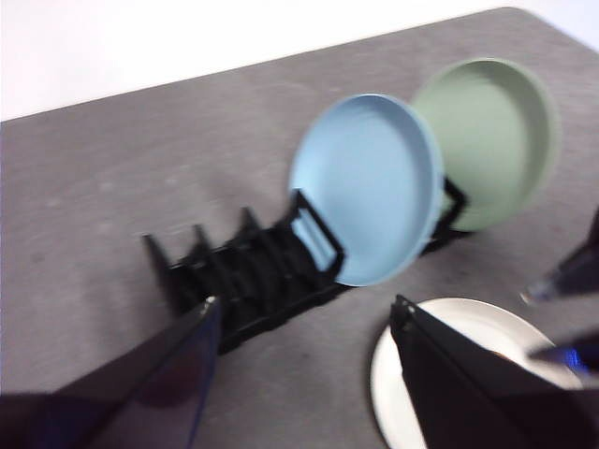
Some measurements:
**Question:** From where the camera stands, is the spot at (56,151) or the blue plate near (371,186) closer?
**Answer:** the blue plate near (371,186)

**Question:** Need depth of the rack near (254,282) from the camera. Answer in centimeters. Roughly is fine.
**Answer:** about 47 centimeters

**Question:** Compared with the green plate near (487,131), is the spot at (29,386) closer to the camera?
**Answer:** yep

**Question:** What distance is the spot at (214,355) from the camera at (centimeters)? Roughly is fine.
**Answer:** about 12 centimeters

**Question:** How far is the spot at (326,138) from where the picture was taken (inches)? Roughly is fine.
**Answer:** about 19 inches

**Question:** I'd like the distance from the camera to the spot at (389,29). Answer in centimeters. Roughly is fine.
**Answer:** about 91 centimeters

